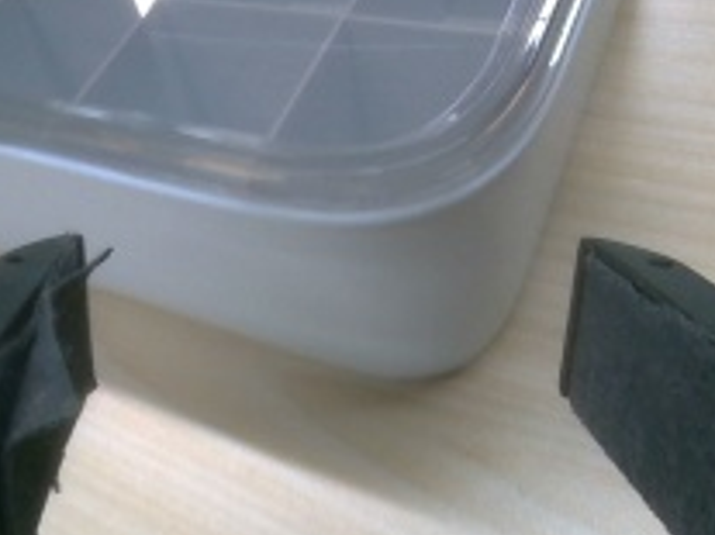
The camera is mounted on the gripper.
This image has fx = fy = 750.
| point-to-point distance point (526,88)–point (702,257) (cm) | 10.3 |
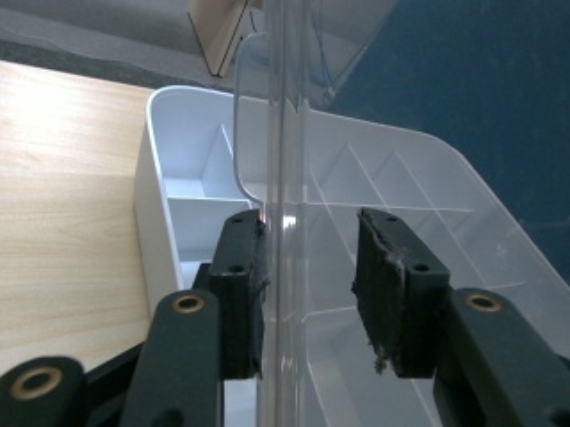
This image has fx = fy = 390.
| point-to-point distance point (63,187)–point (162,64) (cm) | 138.8 |
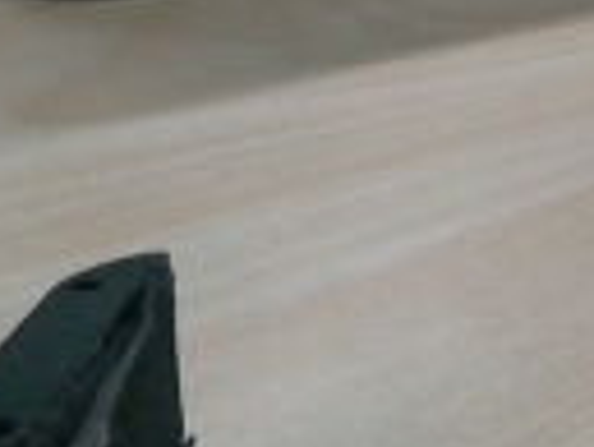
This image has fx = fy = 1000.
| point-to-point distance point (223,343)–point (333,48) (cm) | 8.4 |
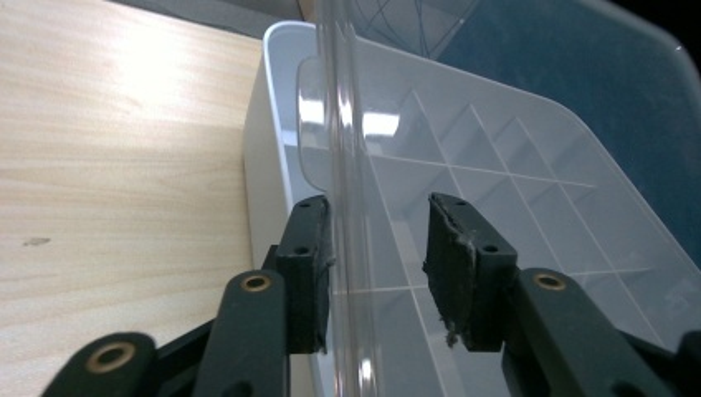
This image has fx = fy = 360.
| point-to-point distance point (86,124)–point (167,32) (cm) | 11.6 |
